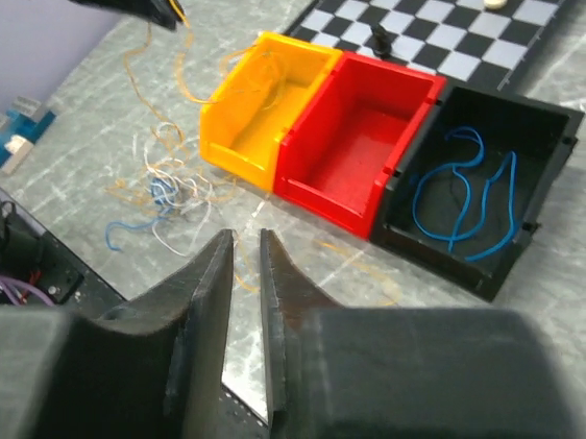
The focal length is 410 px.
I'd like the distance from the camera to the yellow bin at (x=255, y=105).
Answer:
Approx. 0.570 metres
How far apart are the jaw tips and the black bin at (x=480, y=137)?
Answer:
Approx. 0.385 metres
